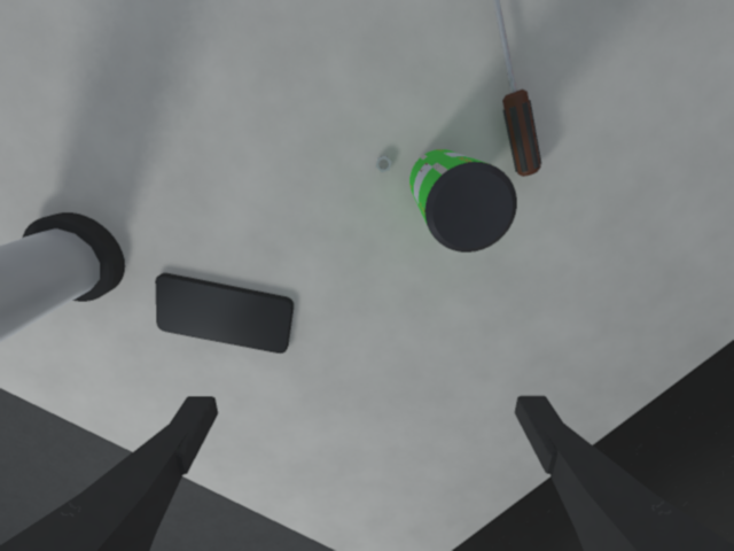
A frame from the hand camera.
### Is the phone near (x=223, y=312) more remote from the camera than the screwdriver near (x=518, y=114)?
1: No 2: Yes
2

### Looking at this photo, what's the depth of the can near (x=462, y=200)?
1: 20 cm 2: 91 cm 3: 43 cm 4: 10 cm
1

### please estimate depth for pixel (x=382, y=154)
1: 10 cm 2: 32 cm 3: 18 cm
2

